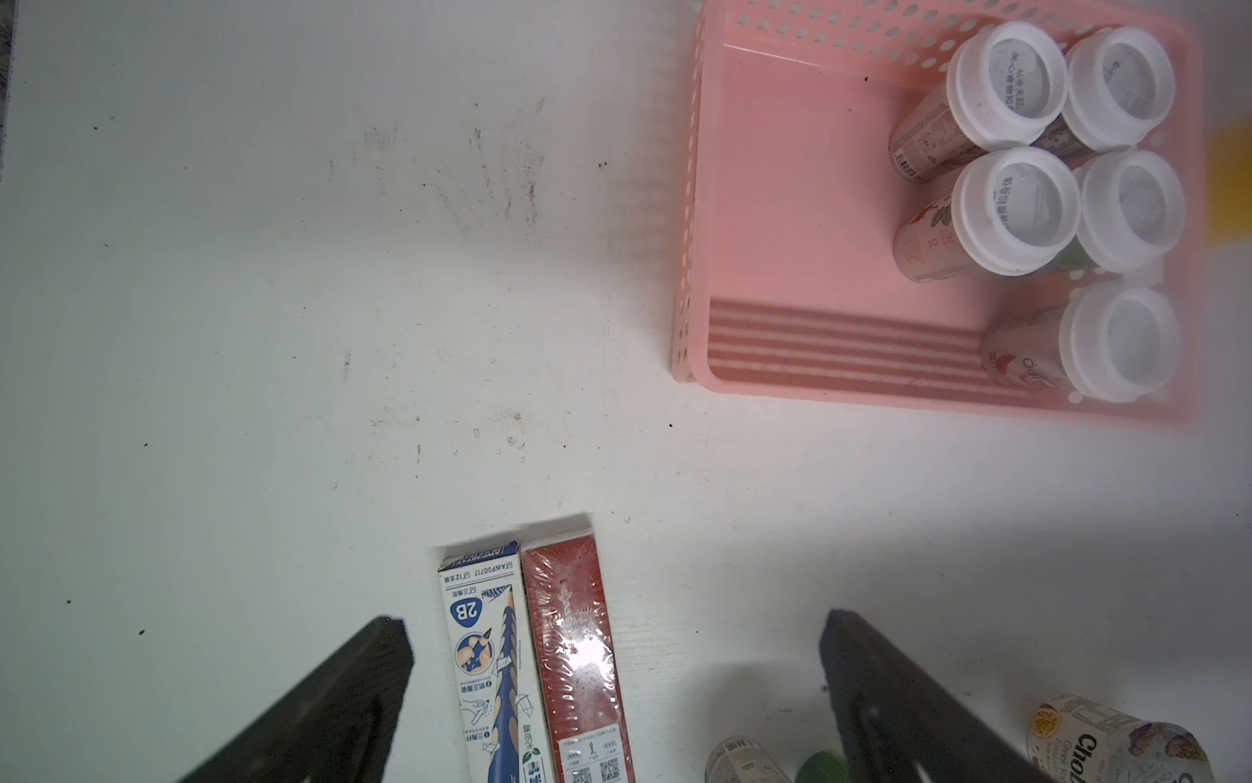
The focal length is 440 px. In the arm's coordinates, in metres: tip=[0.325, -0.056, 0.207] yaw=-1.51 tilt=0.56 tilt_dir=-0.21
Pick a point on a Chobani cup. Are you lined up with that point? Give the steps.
Chobani cup: pixel (1116, 745)
Spot straight below the gripper: (569, 488)
Gap right in the picture ≈ 0.357 m
Gap up in the picture ≈ -0.159 m
Picture right, in the arm's axes = (cos(yaw), sin(yaw)) = (cos(-1.51), sin(-1.51)) = (0.061, -0.998)
Picture up, in the arm's axes = (-sin(yaw), cos(yaw)) = (0.998, 0.061)
Move = gap right · picture right + gap up · picture up = 0.357 · (0.061, -0.998) + (-0.159) · (0.998, 0.061) = (-0.137, -0.366) m
Target = tip + move = (0.325, -0.056) + (-0.137, -0.366) = (0.188, -0.422) m
Length of the move = √((-0.137)² + (-0.366)²) = 0.391 m
Lined up (within 0.02 m)? 0.391 ≥ 0.02, so no
